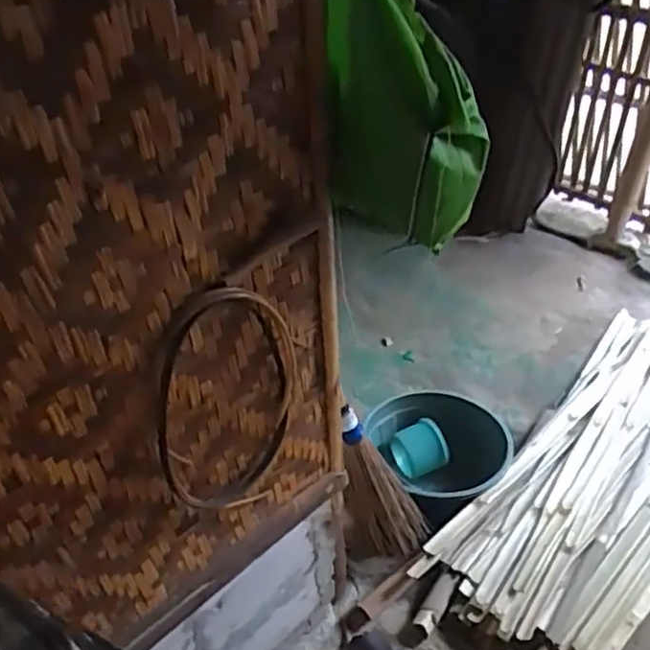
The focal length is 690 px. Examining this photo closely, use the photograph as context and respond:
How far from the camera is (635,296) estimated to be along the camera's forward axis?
2704mm

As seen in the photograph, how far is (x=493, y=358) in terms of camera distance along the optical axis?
2476 mm

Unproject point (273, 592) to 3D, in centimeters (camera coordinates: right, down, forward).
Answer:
(-10.6, 54.6, 135.6)

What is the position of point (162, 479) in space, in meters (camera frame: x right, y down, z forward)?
(-0.237, 0.227, 1.001)

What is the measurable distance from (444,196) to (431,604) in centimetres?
103.5

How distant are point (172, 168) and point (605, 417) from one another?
64.60 inches

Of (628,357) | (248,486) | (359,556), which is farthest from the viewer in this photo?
(628,357)

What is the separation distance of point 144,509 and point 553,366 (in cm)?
172.4

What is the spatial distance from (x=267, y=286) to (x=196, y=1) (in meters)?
0.36

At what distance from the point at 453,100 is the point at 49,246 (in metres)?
0.54

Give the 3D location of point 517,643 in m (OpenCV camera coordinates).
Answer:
(0.454, 0.749, 1.522)

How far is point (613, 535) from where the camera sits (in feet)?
5.67

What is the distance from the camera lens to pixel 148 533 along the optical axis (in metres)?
1.05

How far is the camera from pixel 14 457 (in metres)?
0.79

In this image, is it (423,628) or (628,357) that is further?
(628,357)

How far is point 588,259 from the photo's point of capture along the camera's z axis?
9.111ft

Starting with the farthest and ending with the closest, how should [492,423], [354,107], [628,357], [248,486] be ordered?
[628,357] → [492,423] → [248,486] → [354,107]

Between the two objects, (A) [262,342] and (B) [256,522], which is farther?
(B) [256,522]

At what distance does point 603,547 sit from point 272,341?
118.1cm

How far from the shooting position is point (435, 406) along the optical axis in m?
2.02

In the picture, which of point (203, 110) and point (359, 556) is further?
point (359, 556)

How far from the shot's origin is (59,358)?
2.585 feet

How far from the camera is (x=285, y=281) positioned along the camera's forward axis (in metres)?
1.01
